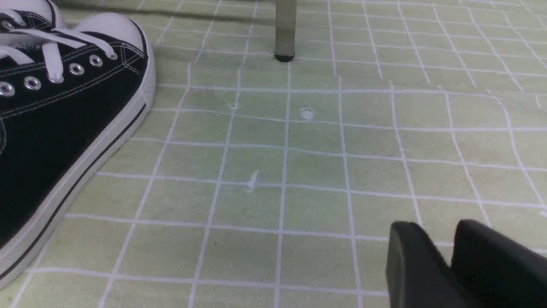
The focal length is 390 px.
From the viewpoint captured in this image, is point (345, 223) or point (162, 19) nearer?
point (345, 223)

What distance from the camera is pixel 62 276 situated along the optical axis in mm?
228

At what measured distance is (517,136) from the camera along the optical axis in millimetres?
320

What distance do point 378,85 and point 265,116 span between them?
11.6 centimetres

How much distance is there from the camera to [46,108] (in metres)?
0.239

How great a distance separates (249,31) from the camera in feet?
1.553

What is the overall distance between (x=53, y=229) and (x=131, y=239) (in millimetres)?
49

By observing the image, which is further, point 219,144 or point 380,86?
point 380,86

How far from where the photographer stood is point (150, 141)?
313 mm

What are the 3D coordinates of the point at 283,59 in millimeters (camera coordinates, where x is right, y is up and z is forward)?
(2, 109, 416)

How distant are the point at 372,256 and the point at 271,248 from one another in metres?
0.063

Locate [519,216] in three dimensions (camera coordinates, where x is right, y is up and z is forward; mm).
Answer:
(159, -37, 261)

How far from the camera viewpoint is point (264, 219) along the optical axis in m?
0.261

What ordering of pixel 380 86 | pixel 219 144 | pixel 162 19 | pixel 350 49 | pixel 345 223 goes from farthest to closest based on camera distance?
pixel 162 19 > pixel 350 49 > pixel 380 86 > pixel 219 144 > pixel 345 223

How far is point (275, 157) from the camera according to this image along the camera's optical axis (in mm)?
304

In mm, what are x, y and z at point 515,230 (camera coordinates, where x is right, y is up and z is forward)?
(152, -45, 253)

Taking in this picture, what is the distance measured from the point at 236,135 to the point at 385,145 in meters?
0.123

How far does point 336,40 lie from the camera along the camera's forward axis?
0.462 metres

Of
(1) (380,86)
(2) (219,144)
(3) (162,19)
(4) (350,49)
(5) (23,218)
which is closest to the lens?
(5) (23,218)

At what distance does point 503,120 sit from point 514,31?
0.675 feet

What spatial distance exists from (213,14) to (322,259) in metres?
0.391

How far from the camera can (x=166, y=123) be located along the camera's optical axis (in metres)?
0.330
